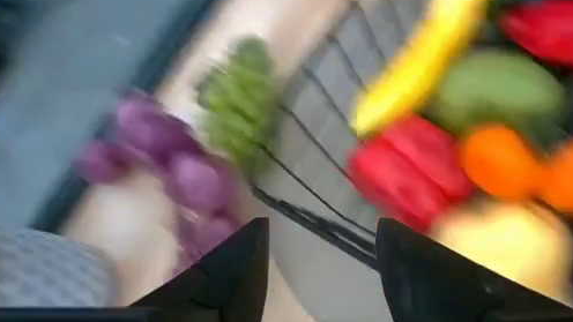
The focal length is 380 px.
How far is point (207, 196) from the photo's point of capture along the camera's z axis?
0.301m

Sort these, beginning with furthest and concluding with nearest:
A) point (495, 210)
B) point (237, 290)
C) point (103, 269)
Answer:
point (103, 269), point (495, 210), point (237, 290)

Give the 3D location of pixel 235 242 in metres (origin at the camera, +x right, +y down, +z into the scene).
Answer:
(-0.012, 0.019, 0.088)

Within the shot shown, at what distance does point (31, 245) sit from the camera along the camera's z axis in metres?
0.353

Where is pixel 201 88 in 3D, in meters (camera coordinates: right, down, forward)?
(-0.078, -0.067, 0.347)

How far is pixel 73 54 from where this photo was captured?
2.039m

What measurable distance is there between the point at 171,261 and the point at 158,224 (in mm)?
43

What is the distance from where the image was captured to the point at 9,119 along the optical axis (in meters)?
2.024

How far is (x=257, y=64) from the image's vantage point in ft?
1.214

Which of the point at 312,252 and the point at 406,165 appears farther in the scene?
the point at 312,252

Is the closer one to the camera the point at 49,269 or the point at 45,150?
the point at 49,269

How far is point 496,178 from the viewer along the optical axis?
214mm

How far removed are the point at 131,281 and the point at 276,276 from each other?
0.152 meters

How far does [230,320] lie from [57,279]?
360mm

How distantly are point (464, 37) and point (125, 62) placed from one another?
1.891m

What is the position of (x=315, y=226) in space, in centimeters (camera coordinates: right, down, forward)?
(2.4, 5.5, 30.9)

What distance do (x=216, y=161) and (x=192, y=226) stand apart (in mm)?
62

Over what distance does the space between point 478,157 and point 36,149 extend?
7.028 feet

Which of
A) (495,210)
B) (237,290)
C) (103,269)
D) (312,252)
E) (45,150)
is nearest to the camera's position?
(237,290)

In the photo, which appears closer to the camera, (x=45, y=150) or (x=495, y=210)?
(x=495, y=210)

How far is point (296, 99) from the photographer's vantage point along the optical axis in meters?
0.368

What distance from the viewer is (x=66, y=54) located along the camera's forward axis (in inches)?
81.02

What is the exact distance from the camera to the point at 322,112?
35.1 cm
